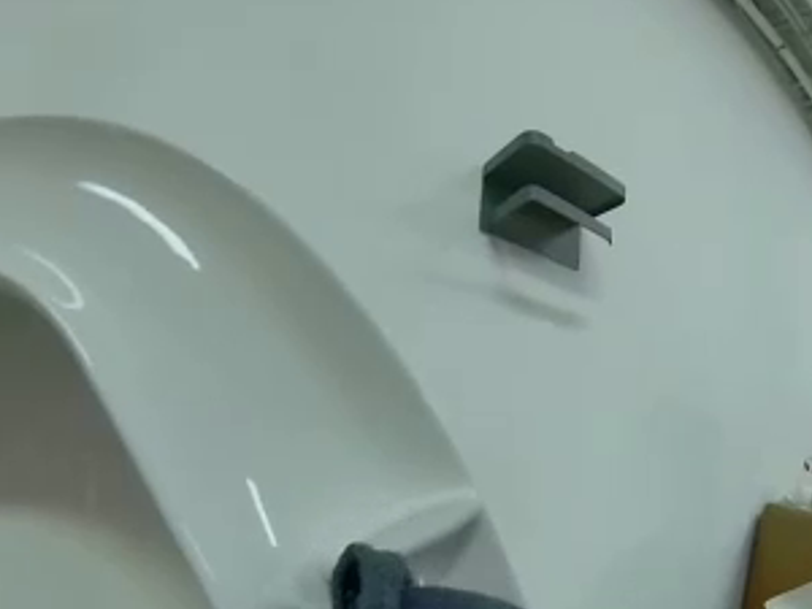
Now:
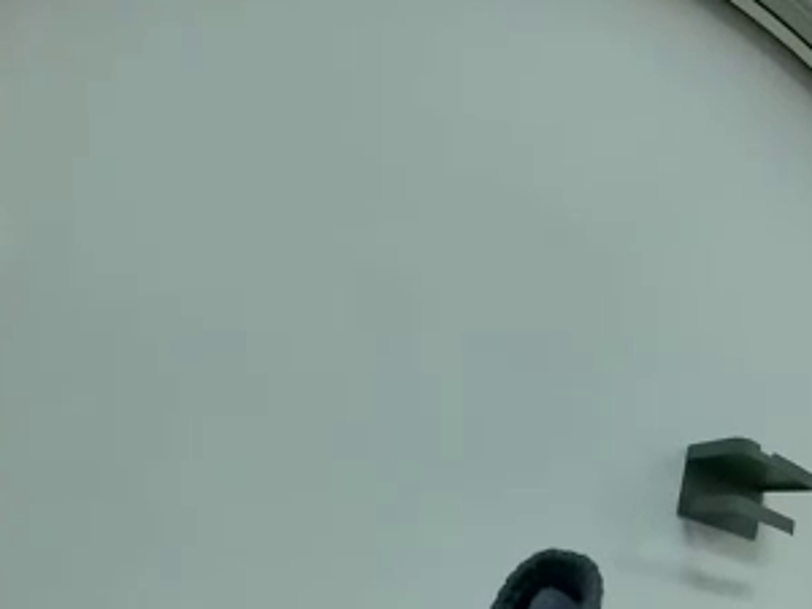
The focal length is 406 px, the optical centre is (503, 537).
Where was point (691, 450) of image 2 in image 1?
[487, 166]
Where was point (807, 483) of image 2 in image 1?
[618, 193]
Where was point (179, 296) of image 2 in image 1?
out of view
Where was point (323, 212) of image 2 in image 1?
out of view
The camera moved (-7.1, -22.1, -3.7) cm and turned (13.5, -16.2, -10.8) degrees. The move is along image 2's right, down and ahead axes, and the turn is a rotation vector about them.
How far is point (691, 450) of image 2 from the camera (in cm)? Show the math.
Match in image 1: (487, 166)
Lens distortion: too large to triangulate
Depth by eye ≈ 51.1 cm
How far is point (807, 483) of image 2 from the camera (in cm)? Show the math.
Match in image 1: (618, 193)
Lens distortion: too large to triangulate
Depth by eye ≈ 48.0 cm
